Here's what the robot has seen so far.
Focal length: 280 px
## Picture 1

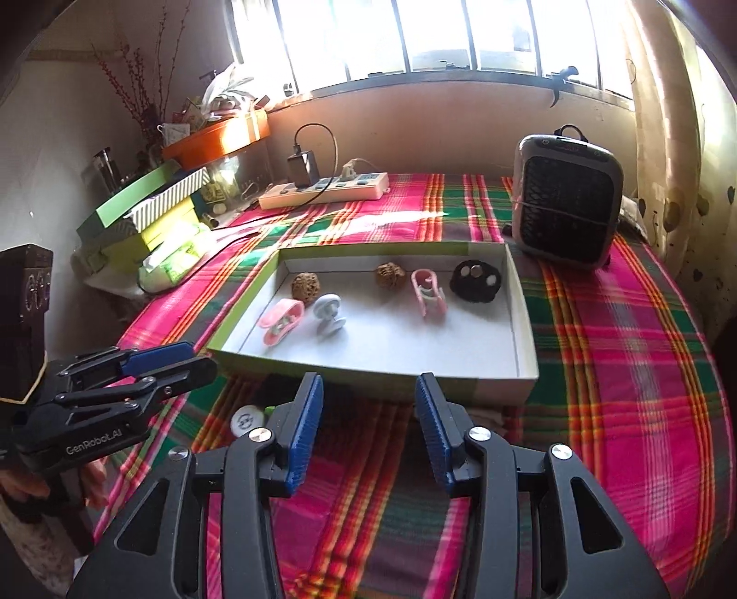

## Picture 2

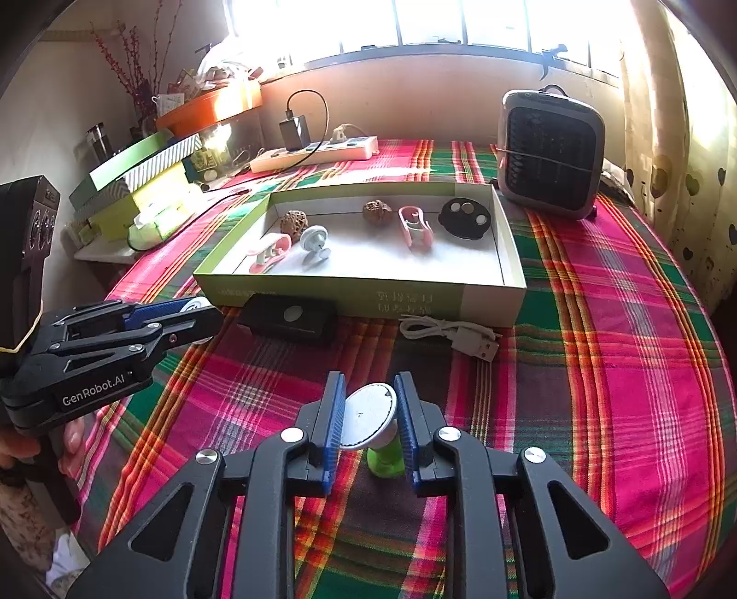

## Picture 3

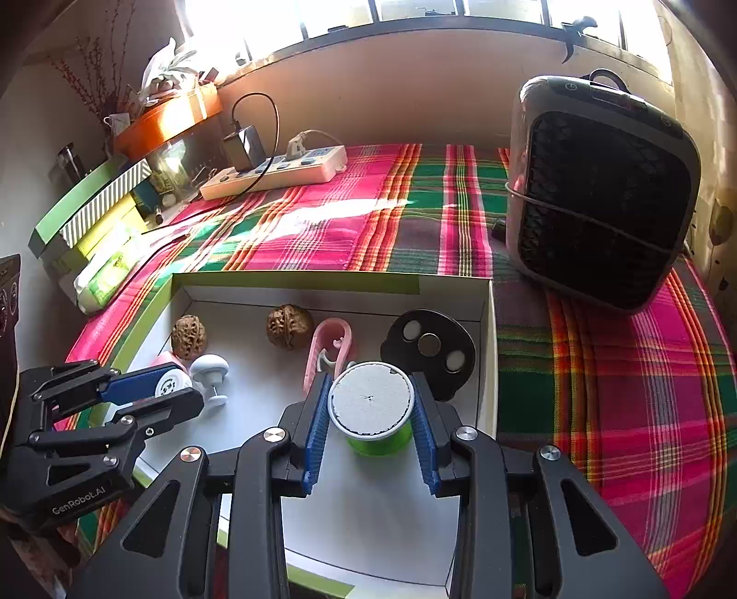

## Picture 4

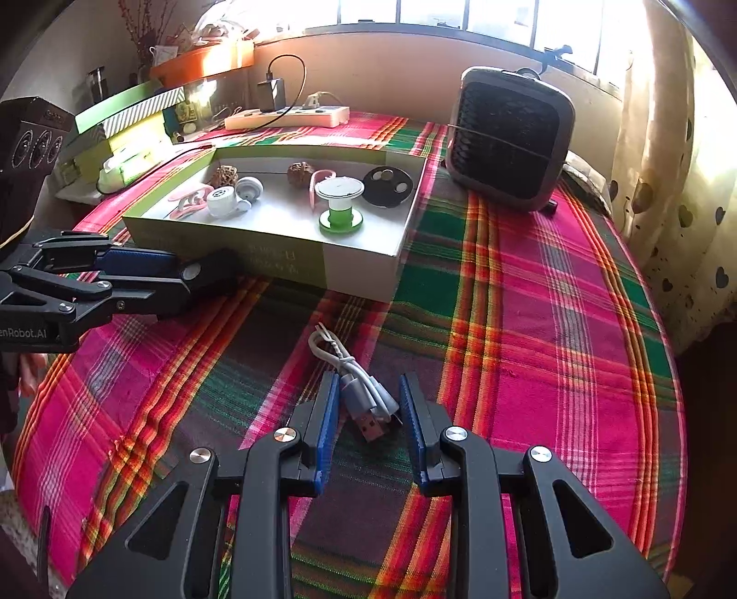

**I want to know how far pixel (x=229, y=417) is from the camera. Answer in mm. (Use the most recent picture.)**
117

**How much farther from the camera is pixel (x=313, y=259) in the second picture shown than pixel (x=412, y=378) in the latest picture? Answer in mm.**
132

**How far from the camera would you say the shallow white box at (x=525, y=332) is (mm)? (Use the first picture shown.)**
171

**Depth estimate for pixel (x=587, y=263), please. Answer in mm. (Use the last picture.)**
199

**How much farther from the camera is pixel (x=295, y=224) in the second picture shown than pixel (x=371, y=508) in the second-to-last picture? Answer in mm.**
150

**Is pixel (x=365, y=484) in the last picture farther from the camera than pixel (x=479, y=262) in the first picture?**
Nope

